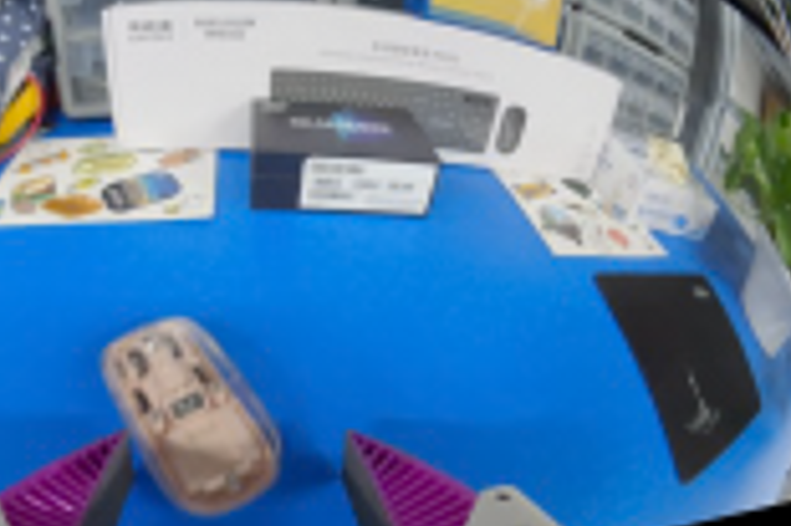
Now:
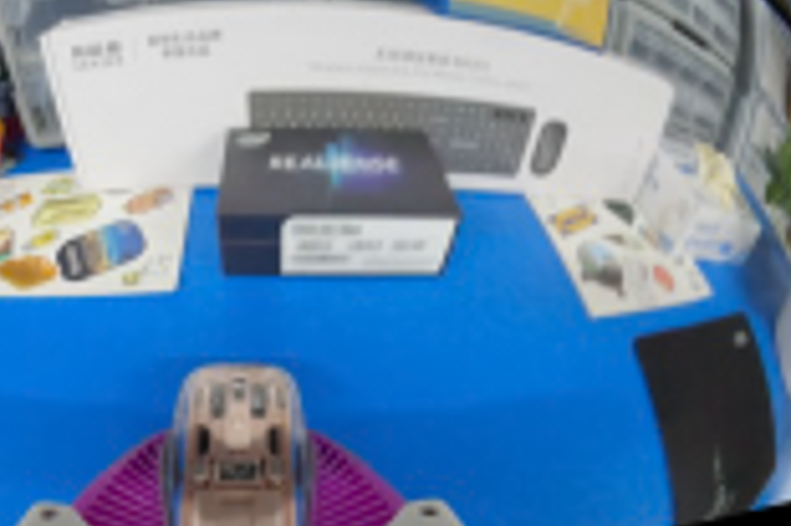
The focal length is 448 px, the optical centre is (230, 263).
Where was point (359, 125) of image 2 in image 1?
[358, 102]
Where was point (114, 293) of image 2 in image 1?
[157, 220]
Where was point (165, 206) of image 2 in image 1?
[194, 163]
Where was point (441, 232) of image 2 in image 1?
[426, 176]
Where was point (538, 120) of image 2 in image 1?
[501, 104]
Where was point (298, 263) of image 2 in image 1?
[313, 198]
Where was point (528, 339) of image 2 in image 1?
[500, 264]
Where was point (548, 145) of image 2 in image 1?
[511, 127]
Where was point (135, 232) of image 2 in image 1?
[170, 179]
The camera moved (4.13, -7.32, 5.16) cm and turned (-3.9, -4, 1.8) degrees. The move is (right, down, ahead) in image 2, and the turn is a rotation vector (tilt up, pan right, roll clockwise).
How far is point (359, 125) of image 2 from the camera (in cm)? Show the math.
In image 1: (358, 102)
Lens distortion: too large to triangulate
Depth ≈ 29.7 cm
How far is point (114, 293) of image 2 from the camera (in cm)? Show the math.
In image 1: (157, 220)
Lens distortion: small
With the camera's turn undone = (157, 220) rotated by (3.9, 4, -1.8) degrees = (187, 191)
Disparity in y = 191 - 293 = -102 px
Pixels from centre = 191 - 263 = -72 px
Depth = (focal length × move down - pixels from centre × move ahead) / disparity = (448 × (-7.32) - (-72) × 5.16) / (-102) = (-3279.36 - (-371.52)) / (-102) = -2907.84 / (-102) = 28.5 cm
